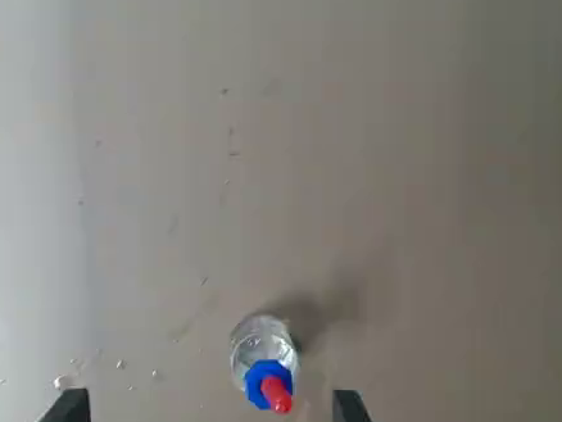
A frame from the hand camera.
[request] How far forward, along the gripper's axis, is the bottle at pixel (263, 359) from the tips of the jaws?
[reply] 20 cm.
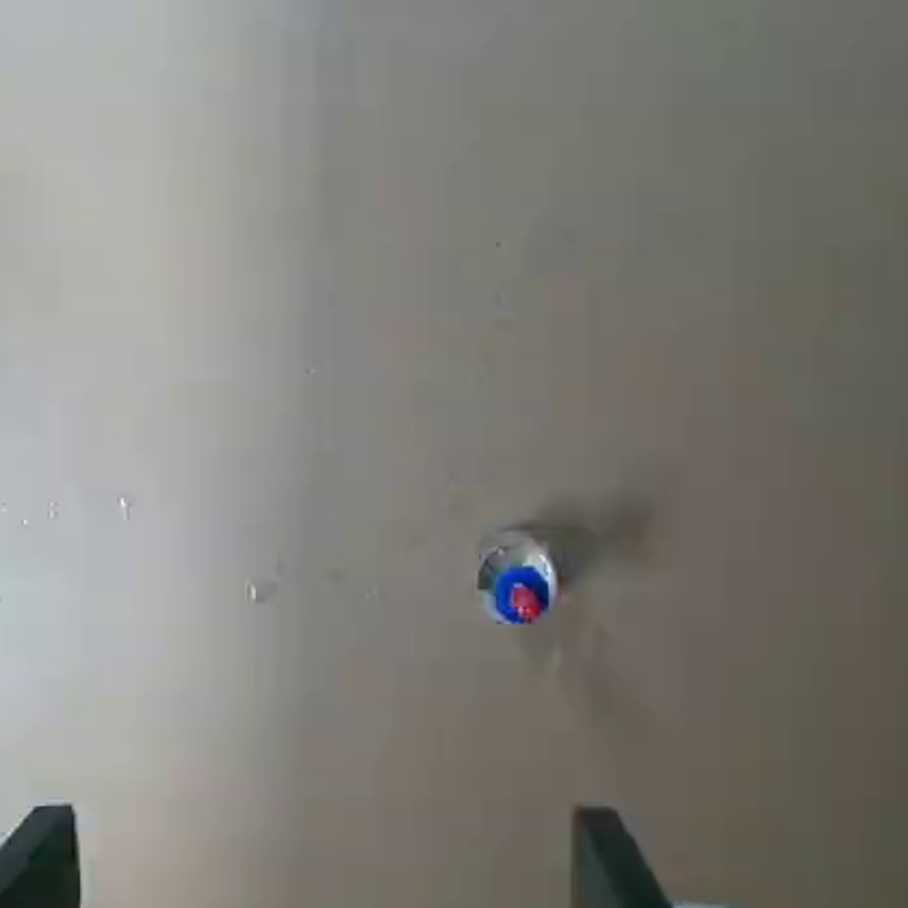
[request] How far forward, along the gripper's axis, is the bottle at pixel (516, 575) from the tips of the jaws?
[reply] 36 cm.
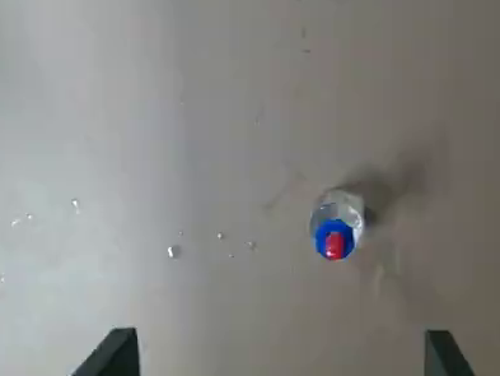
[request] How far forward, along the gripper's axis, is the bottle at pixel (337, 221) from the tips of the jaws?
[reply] 28 cm.
